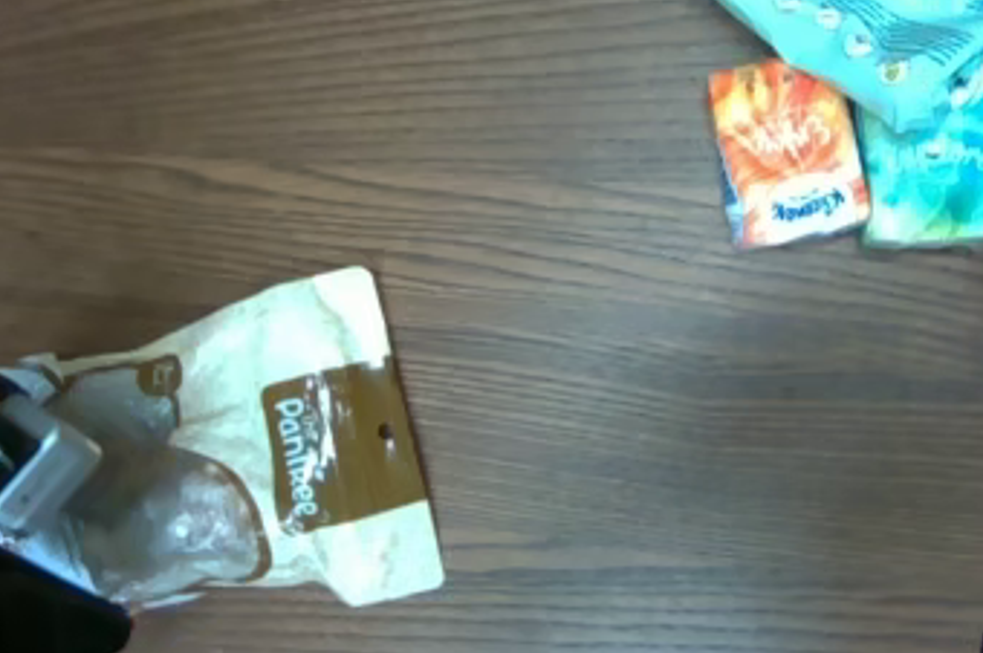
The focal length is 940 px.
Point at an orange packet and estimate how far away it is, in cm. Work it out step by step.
Position in the image: (782, 111)
Edge pixels: (771, 60), (805, 239)
Size in the image = sqrt((805 - 771)**2 + (239 - 60)**2) = 182 px
Actual size ~ 7.5 cm
Distance = focal length * actual size / size in the image = 940 * 7.5 / 182 = 38.7 cm
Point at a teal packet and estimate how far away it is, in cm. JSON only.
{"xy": [865, 4], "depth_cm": 36.2}
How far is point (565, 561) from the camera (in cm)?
42.8
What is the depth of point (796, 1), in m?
0.361
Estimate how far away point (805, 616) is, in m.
0.406
